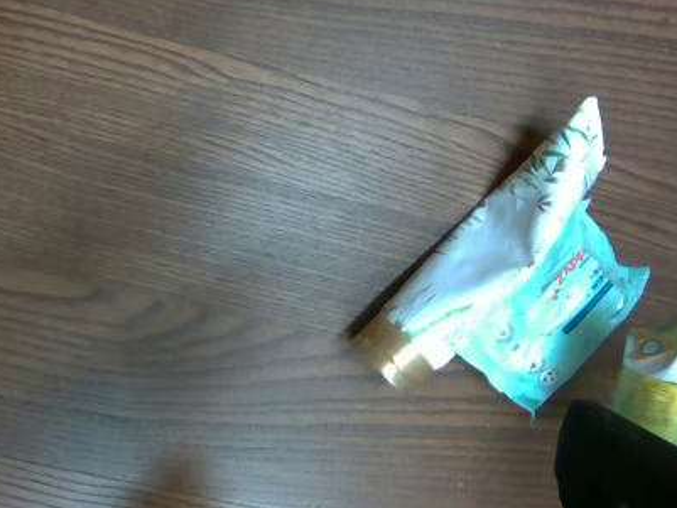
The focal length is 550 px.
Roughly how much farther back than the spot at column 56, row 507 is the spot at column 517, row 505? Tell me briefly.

Around 7.4 cm, I think.

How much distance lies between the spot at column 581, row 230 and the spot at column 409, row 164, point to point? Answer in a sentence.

I'd say 11.5 cm.

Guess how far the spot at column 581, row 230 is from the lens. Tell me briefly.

Roughly 37.1 cm from the viewpoint.

